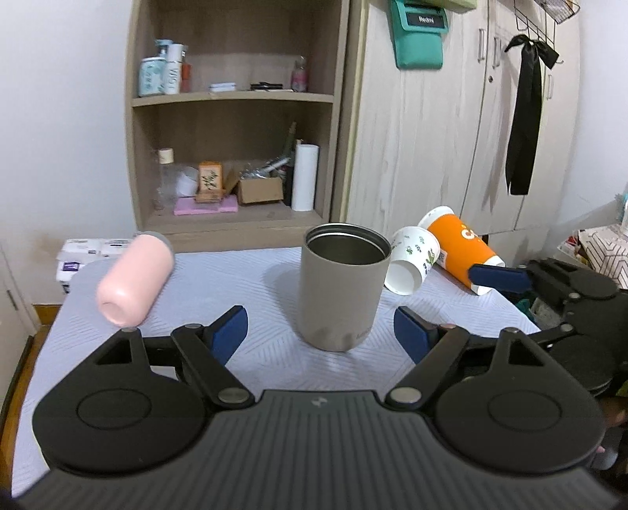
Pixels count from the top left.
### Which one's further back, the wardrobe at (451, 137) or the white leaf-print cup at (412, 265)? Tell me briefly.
My answer is the wardrobe.

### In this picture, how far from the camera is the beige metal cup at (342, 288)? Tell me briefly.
Around 22.2 centimeters.

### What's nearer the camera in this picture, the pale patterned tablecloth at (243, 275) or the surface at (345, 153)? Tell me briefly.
That's the pale patterned tablecloth at (243, 275).

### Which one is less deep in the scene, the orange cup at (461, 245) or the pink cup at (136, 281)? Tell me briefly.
It's the pink cup.

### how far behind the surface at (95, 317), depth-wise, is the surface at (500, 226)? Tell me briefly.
65.0 centimeters.

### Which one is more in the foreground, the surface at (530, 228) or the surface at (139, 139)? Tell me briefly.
I'd say the surface at (139, 139).

